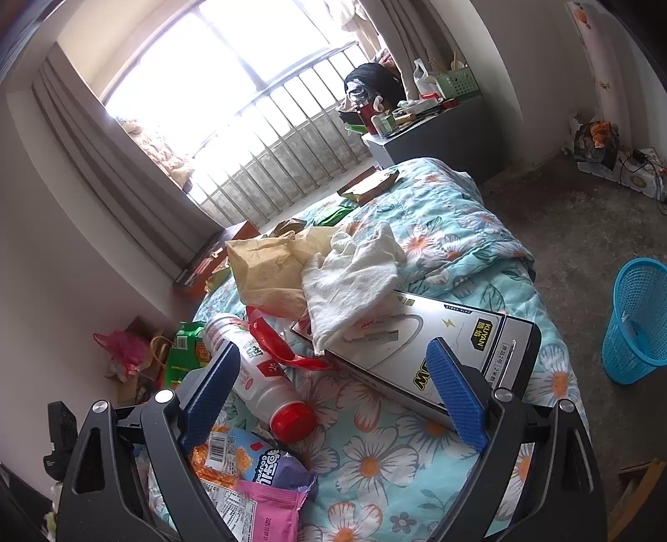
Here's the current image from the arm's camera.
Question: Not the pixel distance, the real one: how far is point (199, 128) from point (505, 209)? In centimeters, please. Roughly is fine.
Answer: 247 centimeters

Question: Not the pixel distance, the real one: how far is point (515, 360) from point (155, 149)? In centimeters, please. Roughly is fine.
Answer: 227 centimeters

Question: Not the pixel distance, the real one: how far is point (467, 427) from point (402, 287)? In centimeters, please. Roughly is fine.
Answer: 19 centimeters

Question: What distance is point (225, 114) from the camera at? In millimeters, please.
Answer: 1868 millimeters

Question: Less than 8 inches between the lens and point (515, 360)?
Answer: yes

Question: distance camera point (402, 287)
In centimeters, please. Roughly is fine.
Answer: 25 centimeters

